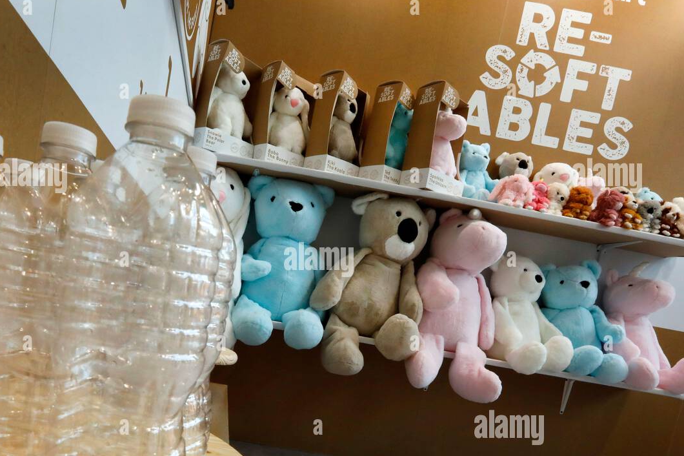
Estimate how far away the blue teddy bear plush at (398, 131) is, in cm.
217.4
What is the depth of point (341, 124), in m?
2.182
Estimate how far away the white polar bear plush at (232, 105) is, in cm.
206.2
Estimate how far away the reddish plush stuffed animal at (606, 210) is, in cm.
215.0
